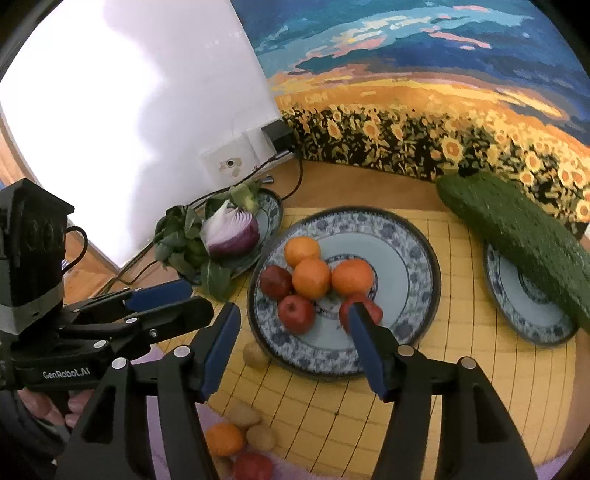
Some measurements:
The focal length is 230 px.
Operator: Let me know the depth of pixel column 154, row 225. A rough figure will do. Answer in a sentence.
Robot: Measured from the camera, pixel column 154, row 225 is 41 centimeters away.
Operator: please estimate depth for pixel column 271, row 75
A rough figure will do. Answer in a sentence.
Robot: Seen from the camera, pixel column 271, row 75 lies at a depth of 28 centimeters.
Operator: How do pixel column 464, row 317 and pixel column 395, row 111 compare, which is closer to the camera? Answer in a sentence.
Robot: Comparing pixel column 464, row 317 and pixel column 395, row 111, the smaller distance from the camera belongs to pixel column 464, row 317.
